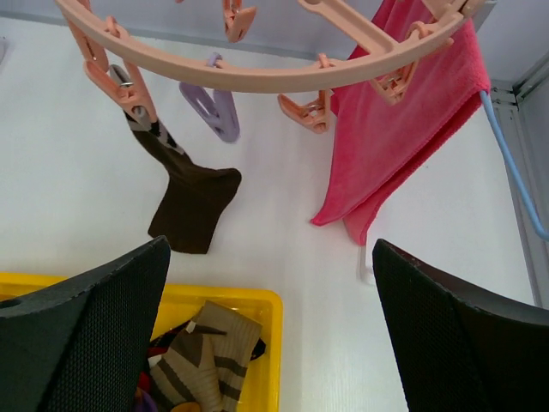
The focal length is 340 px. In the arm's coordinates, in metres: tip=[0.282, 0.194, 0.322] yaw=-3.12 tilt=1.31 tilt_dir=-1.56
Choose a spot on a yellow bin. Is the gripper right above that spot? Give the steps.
Yellow bin: at (182, 300)
Going straight down, the gripper lands at: (259, 321)
Gap right in the image ~ -0.095 m
Gap up in the image ~ 0.021 m
Image right, in the arm's axes = (cos(yaw), sin(yaw)) = (cos(-3.12), sin(-3.12)) = (-1.000, -0.022)
Image up, in the arm's axes = (-sin(yaw), cos(yaw)) = (0.022, -1.000)
Move = gap right * image right + gap up * image up = -0.095 * (-1.000, -0.022) + 0.021 * (0.022, -1.000) = (0.095, -0.019) m
Goal = tip + move = (0.282, 0.194) + (0.095, -0.019) = (0.377, 0.175) m
Length of the move = sqrt(0.095**2 + (-0.019)**2) = 0.097 m
Lined up (within 0.02 m)? 0.097 >= 0.02, so no
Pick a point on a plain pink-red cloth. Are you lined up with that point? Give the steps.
Plain pink-red cloth: at (383, 141)
Going straight down, the gripper lands at: (259, 321)
Gap right in the image ~ 0.131 m
Gap up in the image ~ 0.177 m
Image right, in the arm's axes = (cos(yaw), sin(yaw)) = (cos(-3.12), sin(-3.12)) = (-1.000, -0.022)
Image up, in the arm's axes = (-sin(yaw), cos(yaw)) = (0.022, -1.000)
Move = gap right * image right + gap up * image up = 0.131 * (-1.000, -0.022) + 0.177 * (0.022, -1.000) = (-0.127, -0.180) m
Goal = tip + move = (0.282, 0.194) + (-0.127, -0.180) = (0.155, 0.014) m
Length of the move = sqrt((-0.127)**2 + (-0.180)**2) = 0.220 m
Lined up (within 0.02 m)? 0.220 >= 0.02, so no
